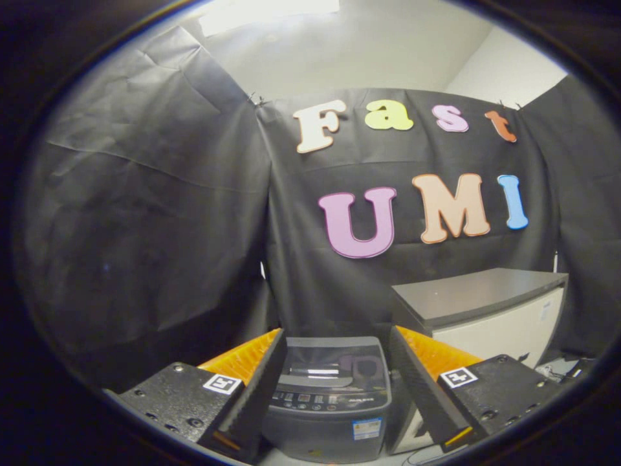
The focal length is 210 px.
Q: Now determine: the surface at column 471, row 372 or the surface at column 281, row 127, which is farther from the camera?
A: The surface at column 281, row 127
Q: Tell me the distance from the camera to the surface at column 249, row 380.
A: Around 7.4 centimeters
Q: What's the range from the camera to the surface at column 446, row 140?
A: Around 61.6 centimeters
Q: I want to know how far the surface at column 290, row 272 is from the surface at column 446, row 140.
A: Around 82.1 centimeters
